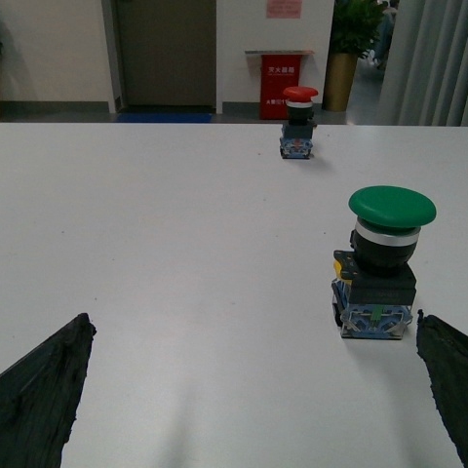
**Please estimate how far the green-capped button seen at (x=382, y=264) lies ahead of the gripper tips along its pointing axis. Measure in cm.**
8.3 cm or so.

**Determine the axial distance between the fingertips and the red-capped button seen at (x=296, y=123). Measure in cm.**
Still 36.8 cm.

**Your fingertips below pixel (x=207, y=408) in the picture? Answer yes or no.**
No.

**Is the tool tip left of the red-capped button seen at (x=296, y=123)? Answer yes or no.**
yes

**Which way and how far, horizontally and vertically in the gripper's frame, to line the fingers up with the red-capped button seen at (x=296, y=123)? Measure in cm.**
The gripper should go 8.1 cm right and 3.7 cm down.

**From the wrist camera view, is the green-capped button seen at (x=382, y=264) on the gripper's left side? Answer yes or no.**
no

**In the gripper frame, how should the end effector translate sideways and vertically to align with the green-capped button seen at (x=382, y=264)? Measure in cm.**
Shift 7.4 cm right and 3.7 cm down.

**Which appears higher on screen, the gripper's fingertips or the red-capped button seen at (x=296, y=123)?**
The red-capped button seen at (x=296, y=123) is higher in the shot.

